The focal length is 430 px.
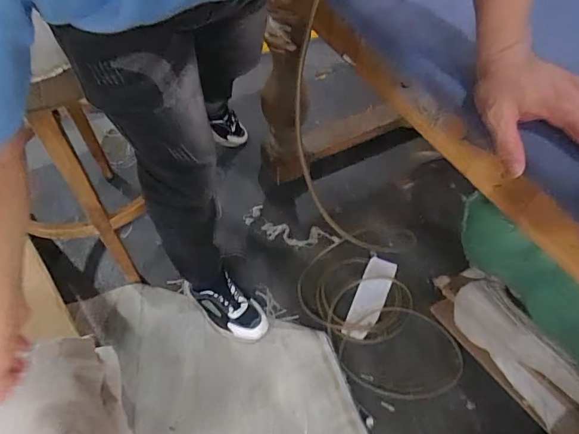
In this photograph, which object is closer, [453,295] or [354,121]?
[453,295]

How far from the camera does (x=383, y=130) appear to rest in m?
1.488

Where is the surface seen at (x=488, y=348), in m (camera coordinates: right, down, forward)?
(0.462, 0.306, 0.998)

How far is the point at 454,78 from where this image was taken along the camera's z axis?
1.575ft

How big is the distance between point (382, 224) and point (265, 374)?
22.82 inches

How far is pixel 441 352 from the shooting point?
42.07 inches

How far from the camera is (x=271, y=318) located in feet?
3.699

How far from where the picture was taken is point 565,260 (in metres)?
0.466

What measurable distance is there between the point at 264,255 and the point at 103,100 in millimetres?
743

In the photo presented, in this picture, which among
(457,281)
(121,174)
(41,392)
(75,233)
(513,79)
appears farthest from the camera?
(121,174)

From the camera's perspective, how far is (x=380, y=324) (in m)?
1.120

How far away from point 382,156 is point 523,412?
0.841 m

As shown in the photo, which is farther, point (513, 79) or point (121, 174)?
point (121, 174)

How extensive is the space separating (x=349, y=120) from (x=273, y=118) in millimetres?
420

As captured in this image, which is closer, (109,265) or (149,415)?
(149,415)

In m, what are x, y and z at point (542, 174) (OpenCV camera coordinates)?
(0.253, -0.043, 0.429)

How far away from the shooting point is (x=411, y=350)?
3.516ft

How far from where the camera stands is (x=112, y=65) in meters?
0.514

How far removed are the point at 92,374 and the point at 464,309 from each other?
2.649 feet

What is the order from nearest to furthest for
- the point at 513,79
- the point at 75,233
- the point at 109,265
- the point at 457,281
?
the point at 513,79 < the point at 75,233 < the point at 457,281 < the point at 109,265

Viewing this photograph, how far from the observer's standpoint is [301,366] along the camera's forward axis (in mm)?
1040

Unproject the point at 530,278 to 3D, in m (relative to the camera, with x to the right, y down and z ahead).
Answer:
(0.447, 0.113, 0.796)

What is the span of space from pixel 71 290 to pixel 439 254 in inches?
40.29
